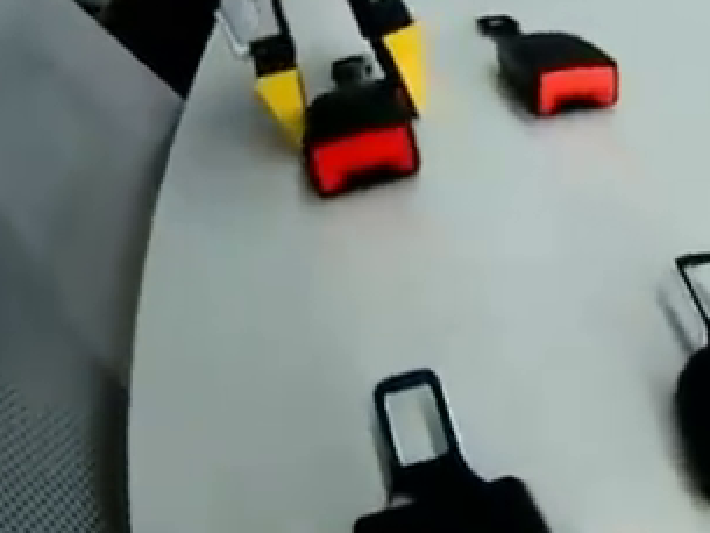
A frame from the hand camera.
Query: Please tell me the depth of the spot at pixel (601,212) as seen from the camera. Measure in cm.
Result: In camera coordinates, the spot at pixel (601,212) has a depth of 18.5 centimeters.
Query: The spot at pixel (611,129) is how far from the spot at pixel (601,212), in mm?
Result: The distance of the spot at pixel (601,212) from the spot at pixel (611,129) is about 67 millimeters.
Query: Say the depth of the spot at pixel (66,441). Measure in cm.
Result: From where the picture was taken, the spot at pixel (66,441) is about 17.2 centimeters away.
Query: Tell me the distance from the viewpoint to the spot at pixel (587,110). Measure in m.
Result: From the viewpoint of this photo, the spot at pixel (587,110) is 0.236 meters away.
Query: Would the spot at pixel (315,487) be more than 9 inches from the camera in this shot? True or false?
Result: False
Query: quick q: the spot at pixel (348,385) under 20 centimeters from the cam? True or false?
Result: True
